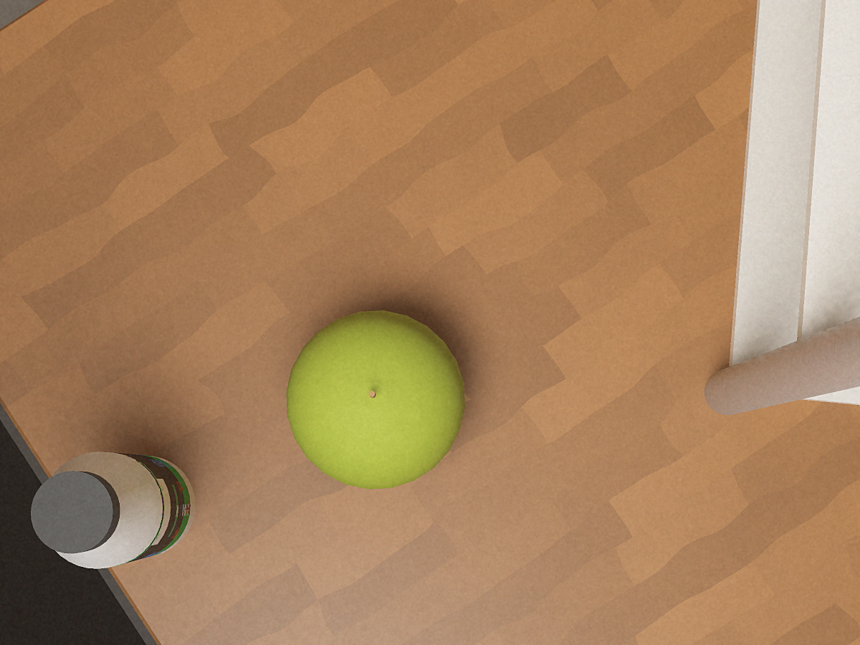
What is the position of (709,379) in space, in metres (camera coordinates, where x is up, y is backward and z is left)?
(-0.026, -0.697, -0.128)

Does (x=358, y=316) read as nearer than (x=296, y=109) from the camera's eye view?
Yes

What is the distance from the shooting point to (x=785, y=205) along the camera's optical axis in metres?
0.70

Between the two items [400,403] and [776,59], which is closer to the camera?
[400,403]

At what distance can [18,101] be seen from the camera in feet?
2.35

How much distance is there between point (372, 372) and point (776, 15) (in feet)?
0.86

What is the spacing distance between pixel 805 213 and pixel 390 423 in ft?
0.73

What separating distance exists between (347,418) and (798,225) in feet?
0.76

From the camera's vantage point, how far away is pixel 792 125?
70.8cm

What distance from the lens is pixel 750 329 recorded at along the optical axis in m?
0.70

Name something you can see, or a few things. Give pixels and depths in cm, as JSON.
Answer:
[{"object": "bottle", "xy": [113, 509], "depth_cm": 55.7}]

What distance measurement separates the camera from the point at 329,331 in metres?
0.65

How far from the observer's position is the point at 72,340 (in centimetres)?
70.6

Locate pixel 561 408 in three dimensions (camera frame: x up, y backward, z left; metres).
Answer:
(-0.040, -0.702, -0.061)

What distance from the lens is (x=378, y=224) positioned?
0.71 metres

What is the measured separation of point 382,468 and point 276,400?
3.34 inches

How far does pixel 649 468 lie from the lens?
0.70 meters

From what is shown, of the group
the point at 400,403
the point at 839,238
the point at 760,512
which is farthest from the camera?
the point at 760,512
